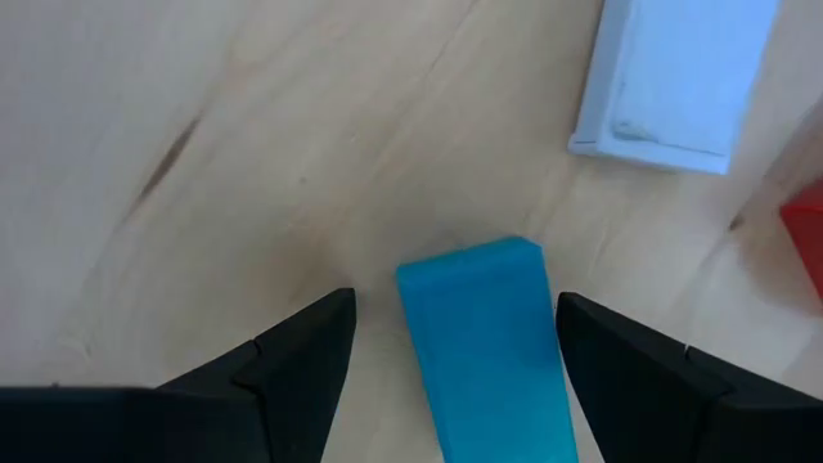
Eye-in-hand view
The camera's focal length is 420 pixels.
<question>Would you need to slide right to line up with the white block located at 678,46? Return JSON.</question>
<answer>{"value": true}</answer>
